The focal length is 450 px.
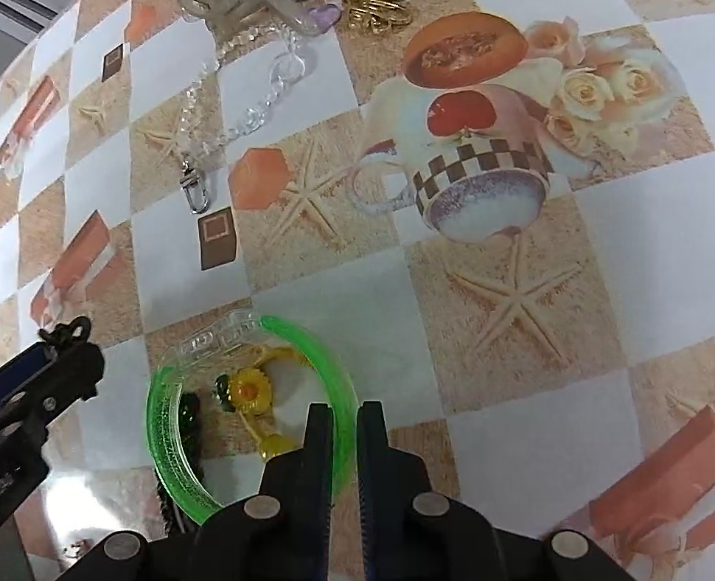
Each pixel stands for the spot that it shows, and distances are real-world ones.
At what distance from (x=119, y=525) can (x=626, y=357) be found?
251 millimetres

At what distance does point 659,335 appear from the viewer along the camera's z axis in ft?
0.428

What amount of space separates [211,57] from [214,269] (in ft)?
0.402

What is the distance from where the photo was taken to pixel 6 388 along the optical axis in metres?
0.160

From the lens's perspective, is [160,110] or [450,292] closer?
[450,292]

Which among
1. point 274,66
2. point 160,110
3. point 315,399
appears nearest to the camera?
point 315,399

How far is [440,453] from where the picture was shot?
0.151m

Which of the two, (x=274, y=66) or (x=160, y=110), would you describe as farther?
(x=160, y=110)

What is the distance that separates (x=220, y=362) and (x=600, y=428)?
132mm

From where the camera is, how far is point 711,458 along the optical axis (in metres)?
0.116

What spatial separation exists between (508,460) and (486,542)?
9.0cm

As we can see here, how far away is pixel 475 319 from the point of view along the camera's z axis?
154 millimetres

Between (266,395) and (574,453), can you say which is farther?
(266,395)

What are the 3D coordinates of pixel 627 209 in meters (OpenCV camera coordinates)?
(0.096, -0.030, 0.140)

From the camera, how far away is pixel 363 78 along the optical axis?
18.2cm

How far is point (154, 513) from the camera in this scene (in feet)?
0.623

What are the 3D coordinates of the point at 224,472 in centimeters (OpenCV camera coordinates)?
(-5.7, 7.9, 17.9)

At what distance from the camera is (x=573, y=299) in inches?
5.63

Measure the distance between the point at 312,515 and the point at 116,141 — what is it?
9.83 inches

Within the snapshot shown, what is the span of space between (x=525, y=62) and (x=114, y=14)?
0.295 metres

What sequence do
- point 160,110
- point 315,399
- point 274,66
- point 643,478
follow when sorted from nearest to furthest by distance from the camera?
1. point 643,478
2. point 315,399
3. point 274,66
4. point 160,110

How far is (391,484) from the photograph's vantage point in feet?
0.259

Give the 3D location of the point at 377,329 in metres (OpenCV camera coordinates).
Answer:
(0.007, 0.014, 0.166)
